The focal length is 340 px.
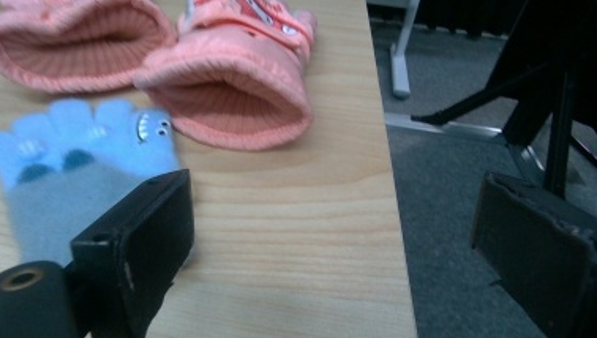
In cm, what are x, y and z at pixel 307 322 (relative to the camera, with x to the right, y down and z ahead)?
(0.3, 5.5, 12.1)

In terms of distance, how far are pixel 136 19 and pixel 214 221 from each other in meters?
0.144

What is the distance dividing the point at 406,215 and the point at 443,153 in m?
0.354

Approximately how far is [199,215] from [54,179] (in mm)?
62

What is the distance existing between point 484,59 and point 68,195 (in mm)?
2149

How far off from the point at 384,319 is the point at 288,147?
103mm

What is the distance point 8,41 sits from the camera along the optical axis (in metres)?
0.182

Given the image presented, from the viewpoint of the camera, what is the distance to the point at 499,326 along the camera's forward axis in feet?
2.585

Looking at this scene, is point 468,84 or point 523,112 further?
point 468,84

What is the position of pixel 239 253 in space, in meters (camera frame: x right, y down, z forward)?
(-0.024, 0.035, 0.140)

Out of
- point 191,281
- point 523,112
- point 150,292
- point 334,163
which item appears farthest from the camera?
point 523,112

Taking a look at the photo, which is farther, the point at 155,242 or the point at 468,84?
the point at 468,84

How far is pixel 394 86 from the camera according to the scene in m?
1.491

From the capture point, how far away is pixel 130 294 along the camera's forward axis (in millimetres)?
64

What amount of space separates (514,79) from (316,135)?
46.93 inches

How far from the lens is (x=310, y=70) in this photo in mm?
265

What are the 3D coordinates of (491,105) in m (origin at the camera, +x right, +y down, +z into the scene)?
(0.834, -0.275, 1.476)

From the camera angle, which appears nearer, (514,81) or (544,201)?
(544,201)

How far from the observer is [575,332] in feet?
0.203

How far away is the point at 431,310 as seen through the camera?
2.649 ft

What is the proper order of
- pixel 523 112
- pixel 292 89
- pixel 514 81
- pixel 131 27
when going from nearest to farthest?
pixel 292 89 → pixel 131 27 → pixel 514 81 → pixel 523 112

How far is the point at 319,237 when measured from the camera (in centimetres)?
15.0

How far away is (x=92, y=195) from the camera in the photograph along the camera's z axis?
0.138m
